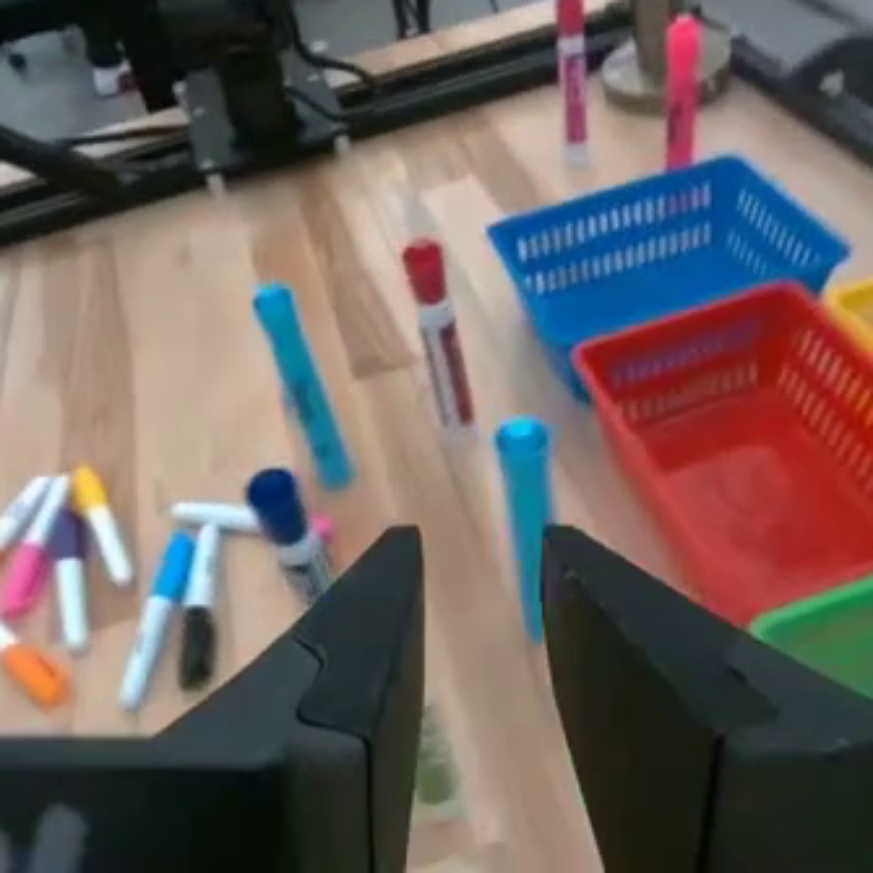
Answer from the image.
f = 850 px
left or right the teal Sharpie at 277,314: left
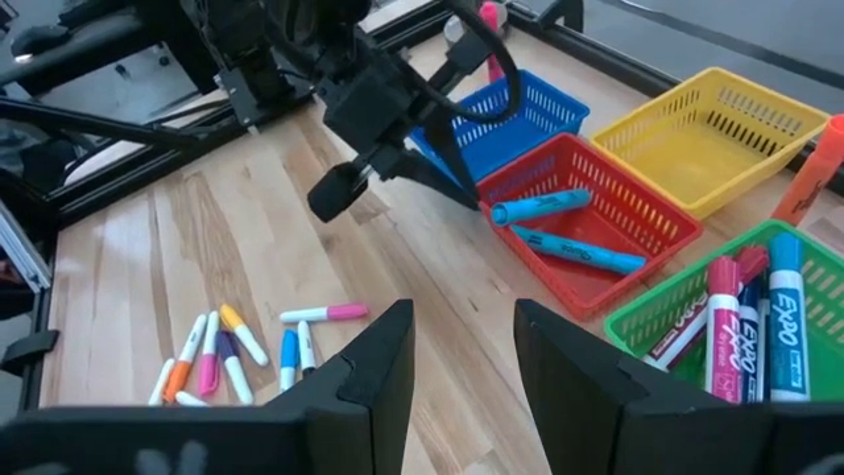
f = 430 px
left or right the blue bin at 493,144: right
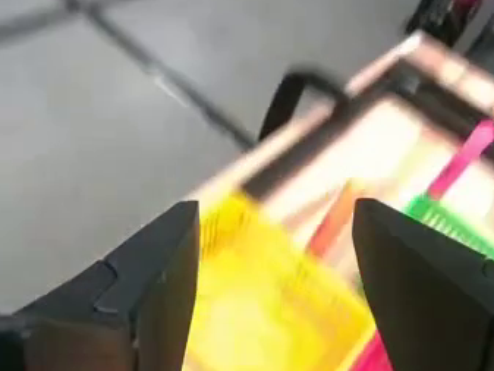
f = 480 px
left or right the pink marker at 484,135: right
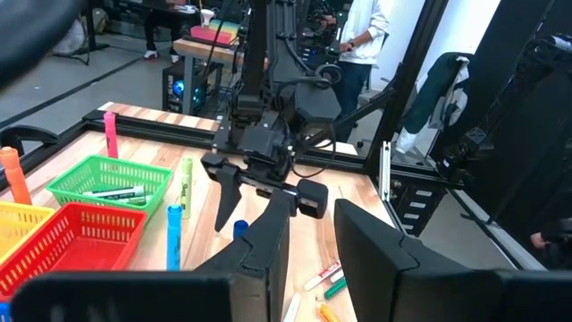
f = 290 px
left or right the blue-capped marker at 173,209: left
